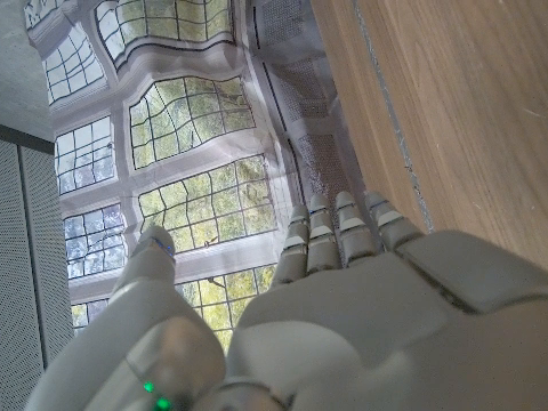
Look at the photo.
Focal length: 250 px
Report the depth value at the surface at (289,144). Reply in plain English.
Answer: Maybe 23.3 inches.
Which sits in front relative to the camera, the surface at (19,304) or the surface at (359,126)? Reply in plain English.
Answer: The surface at (359,126) is the nearer one.
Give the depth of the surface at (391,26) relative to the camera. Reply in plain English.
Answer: I'd say 11.4 inches.
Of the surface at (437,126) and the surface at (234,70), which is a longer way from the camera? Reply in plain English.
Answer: That would be the surface at (234,70).
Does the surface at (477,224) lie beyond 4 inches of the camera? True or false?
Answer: True
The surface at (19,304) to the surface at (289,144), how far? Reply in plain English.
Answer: About 57.7 inches, straight-line.
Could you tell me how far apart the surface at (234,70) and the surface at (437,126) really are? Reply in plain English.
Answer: Somewhere around 22.3 inches.
